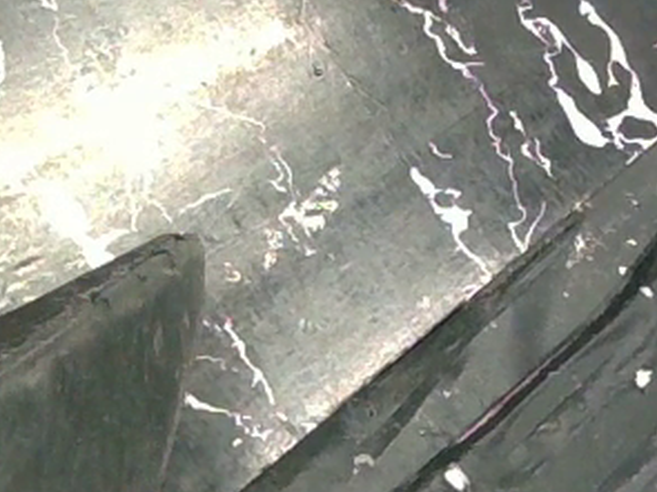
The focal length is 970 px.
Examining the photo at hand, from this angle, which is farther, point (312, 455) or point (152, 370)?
point (312, 455)

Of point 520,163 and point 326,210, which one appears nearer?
point 326,210

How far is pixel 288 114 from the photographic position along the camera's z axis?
307 millimetres

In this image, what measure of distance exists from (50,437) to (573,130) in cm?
26.1

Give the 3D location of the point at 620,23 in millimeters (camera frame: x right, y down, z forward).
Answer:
(111, -85, 351)

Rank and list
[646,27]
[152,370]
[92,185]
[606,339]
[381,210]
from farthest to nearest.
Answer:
[646,27] → [606,339] → [381,210] → [92,185] → [152,370]

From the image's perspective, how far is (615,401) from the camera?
32.7 cm

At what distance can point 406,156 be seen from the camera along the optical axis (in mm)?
316

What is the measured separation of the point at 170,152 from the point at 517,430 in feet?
0.46

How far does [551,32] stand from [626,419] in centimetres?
14.1

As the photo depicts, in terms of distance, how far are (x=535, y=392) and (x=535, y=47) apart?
122 millimetres

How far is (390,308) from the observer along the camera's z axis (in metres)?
0.31

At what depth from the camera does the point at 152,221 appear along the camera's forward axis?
0.29 metres

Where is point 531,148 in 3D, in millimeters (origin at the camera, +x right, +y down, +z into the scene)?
(71, -34, 330)

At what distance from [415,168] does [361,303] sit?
4.8 centimetres

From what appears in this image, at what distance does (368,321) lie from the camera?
0.30m

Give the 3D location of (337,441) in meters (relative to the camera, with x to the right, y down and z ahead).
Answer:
(0.004, 0.060, 0.307)

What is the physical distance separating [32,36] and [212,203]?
7.0cm

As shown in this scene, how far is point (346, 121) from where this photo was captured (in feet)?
1.02

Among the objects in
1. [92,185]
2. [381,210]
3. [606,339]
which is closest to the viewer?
[92,185]

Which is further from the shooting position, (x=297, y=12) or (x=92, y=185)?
(x=297, y=12)

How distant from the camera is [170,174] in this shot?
0.29 metres

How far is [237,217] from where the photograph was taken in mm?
297
